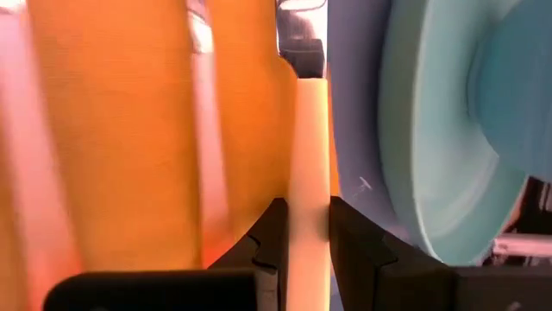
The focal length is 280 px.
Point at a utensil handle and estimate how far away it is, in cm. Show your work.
Location: (309, 177)
Edges: (288, 194), (329, 195)
Apparent size = √((329 − 288)² + (195 − 194)²) = 41 px
Physical size ≈ 1.5 cm
Distance = focal length × physical size ÷ apparent size = 280 × 1.5 ÷ 41 = 10.2 cm
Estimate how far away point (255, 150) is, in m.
0.108
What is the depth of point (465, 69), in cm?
19.3
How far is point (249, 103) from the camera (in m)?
0.103
